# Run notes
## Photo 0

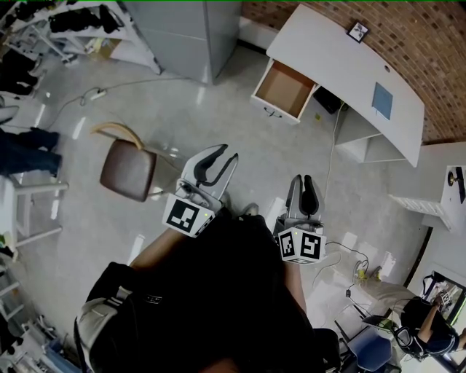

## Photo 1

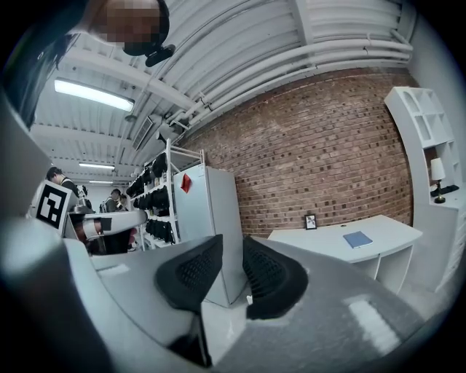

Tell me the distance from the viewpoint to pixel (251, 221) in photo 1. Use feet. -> 4.2 feet
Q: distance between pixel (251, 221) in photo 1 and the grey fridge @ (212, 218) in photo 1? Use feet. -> 1.9 feet
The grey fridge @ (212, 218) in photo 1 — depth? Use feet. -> 2.9 feet
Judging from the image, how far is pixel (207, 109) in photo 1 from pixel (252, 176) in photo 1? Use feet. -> 3.8 feet
